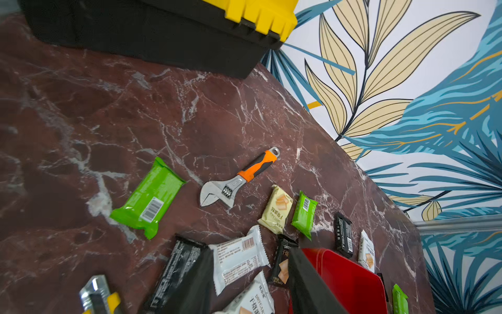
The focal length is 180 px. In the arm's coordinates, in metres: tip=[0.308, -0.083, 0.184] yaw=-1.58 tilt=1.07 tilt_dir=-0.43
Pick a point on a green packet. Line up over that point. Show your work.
Green packet: at (145, 207)
Going straight down, the gripper lands at: (172, 252)
Offset right in the image ≈ -0.038 m
Offset up in the image ≈ 0.046 m
Image right, in the arm's axes = (cos(yaw), sin(yaw)) = (cos(-1.58), sin(-1.58)) = (-0.009, -1.000)
Image up, in the arm's axes = (-sin(yaw), cos(yaw)) = (1.000, -0.009)
Move = offset right · image right + offset up · image up = -0.038 · (-0.009, -1.000) + 0.046 · (1.000, -0.009) = (0.046, 0.038) m
Goal = tip + move = (0.308, -0.083) + (0.046, 0.038) = (0.354, -0.045) m
Distance to move = √(0.046² + 0.038²) = 0.060 m
Lined up before the move (within 0.02 m)? 0.060 ≥ 0.02, so no
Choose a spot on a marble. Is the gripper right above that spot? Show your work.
Marble: at (96, 111)
Going straight down, the gripper lands at: (172, 252)
Offset right in the image ≈ -0.119 m
Offset up in the image ≈ 0.156 m
Image right, in the arm's axes = (cos(yaw), sin(yaw)) = (cos(-1.58), sin(-1.58)) = (-0.009, -1.000)
Image up, in the arm's axes = (-sin(yaw), cos(yaw)) = (1.000, -0.009)
Move = offset right · image right + offset up · image up = -0.119 · (-0.009, -1.000) + 0.156 · (1.000, -0.009) = (0.157, 0.118) m
Goal = tip + move = (0.308, -0.083) + (0.157, 0.118) = (0.465, 0.035) m
Distance to move = √(0.157² + 0.118²) = 0.196 m
Lined up (within 0.02 m)? 0.196 ≥ 0.02, so no
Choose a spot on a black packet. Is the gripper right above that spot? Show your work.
Black packet: at (344, 246)
Going straight down, the gripper lands at: (172, 252)
Offset right in the image ≈ 0.353 m
Offset up in the image ≈ 0.005 m
Image right, in the arm's axes = (cos(yaw), sin(yaw)) = (cos(-1.58), sin(-1.58)) = (-0.009, -1.000)
Image up, in the arm's axes = (-sin(yaw), cos(yaw)) = (1.000, -0.009)
Move = offset right · image right + offset up · image up = 0.353 · (-0.009, -1.000) + 0.005 · (1.000, -0.009) = (0.002, -0.353) m
Goal = tip + move = (0.308, -0.083) + (0.002, -0.353) = (0.310, -0.436) m
Distance to move = √(0.002² + (-0.353)²) = 0.353 m
Lined up (within 0.02 m)? 0.353 ≥ 0.02, so no
